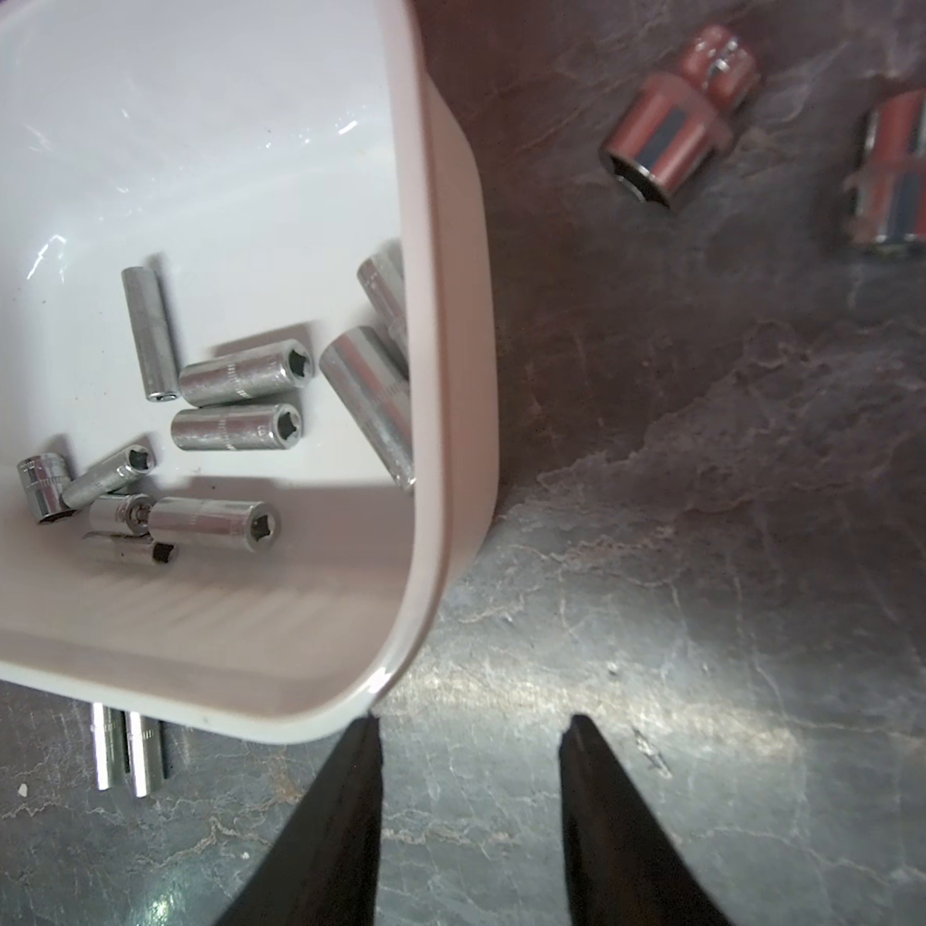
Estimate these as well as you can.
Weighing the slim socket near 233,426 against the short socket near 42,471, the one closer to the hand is the slim socket.
